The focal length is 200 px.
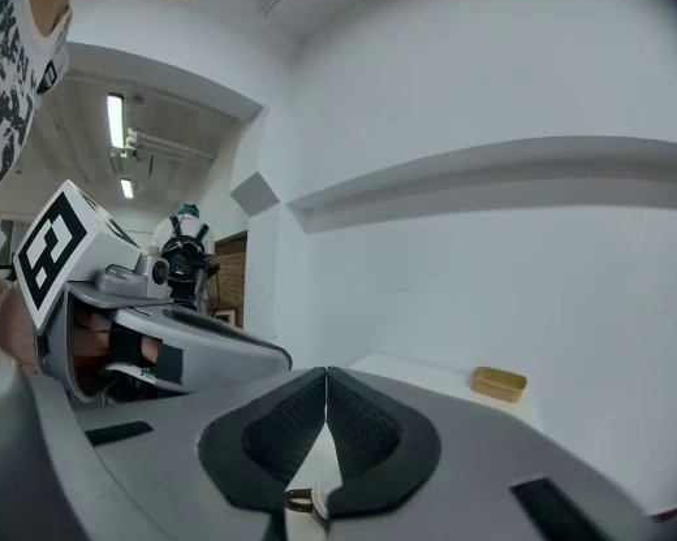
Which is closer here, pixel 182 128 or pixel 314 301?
pixel 314 301

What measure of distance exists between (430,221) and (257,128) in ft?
3.882

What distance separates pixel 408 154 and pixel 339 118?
467 millimetres

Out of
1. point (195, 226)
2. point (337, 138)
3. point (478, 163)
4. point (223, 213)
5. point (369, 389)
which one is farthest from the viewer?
point (223, 213)

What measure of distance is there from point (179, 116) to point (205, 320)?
355.5 cm

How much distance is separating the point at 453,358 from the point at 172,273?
155.6cm

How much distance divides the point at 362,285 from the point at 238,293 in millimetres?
1424

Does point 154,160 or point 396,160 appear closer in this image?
point 396,160

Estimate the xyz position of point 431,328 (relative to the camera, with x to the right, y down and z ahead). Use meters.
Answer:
(0.353, 0.218, 0.697)

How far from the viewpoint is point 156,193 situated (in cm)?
386.9

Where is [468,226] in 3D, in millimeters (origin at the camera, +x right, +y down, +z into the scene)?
(470, -157, 640)

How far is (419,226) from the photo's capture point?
2.480ft

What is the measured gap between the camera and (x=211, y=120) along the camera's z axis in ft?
6.745

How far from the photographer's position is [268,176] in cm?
98.4

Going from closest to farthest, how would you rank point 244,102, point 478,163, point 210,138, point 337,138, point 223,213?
point 478,163 < point 337,138 < point 244,102 < point 223,213 < point 210,138

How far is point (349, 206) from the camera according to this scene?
98.5 cm

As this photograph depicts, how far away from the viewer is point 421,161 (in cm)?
61.6

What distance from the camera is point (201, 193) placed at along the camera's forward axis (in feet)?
9.269

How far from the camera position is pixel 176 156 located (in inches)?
91.78

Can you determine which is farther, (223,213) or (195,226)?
(223,213)

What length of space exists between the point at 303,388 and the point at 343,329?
0.905m

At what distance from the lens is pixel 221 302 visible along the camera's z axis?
6.429ft

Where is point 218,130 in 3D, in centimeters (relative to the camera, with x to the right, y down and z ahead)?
(-178.5, -212.4, 228.5)
